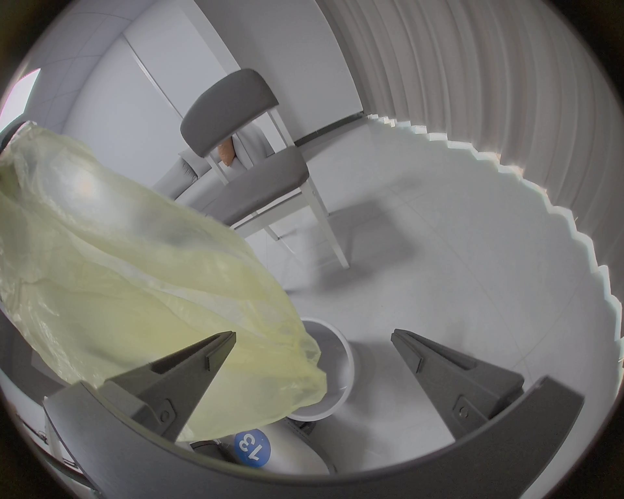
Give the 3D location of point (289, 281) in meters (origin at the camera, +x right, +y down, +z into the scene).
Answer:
(-0.102, 0.146, 0.774)

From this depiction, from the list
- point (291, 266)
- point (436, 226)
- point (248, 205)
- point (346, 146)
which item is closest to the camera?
point (248, 205)

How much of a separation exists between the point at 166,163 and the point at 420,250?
9.142 ft

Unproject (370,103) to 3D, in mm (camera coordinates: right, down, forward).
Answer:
(696, -1709, 1528)

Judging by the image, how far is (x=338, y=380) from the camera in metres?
0.440

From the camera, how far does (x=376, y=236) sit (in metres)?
0.711

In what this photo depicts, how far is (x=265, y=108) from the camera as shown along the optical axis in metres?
0.488

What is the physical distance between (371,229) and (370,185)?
35.6cm

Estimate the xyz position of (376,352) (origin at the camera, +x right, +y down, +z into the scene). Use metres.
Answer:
(0.203, 0.322, 0.457)

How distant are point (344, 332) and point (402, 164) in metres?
1.033

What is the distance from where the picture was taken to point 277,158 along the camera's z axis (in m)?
0.543

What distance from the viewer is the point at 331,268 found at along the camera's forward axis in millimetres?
719

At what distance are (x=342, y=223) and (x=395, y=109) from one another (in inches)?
54.15

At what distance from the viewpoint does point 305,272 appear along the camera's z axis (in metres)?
0.765

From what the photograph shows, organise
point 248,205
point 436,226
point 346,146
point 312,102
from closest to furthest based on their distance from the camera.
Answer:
point 248,205 → point 436,226 → point 346,146 → point 312,102

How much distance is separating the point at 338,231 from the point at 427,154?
0.838 meters

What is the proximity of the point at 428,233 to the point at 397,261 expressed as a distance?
185 millimetres

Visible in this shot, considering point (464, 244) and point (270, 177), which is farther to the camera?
point (464, 244)

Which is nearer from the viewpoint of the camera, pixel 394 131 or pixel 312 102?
pixel 394 131

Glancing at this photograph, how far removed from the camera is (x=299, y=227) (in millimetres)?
979

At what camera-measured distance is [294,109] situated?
1661mm

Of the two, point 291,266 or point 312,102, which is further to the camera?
point 312,102

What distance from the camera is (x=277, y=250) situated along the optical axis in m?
0.942
